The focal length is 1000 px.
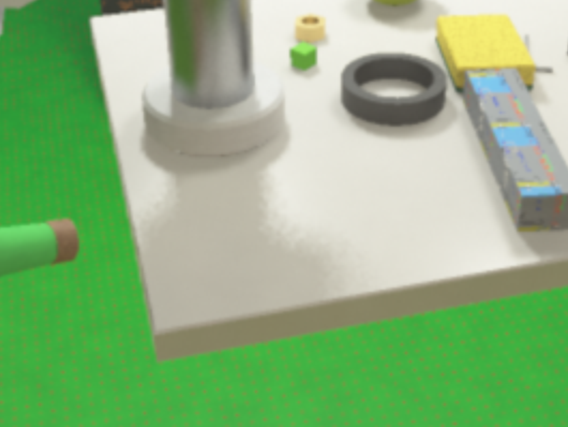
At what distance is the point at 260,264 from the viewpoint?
0.760 metres

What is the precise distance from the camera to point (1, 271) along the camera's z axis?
65.5cm

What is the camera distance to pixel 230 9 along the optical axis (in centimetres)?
82.6

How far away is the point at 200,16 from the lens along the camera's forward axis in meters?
0.822

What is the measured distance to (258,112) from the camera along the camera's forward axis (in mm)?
870

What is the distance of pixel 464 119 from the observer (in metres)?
0.922

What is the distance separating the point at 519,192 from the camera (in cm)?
77.1
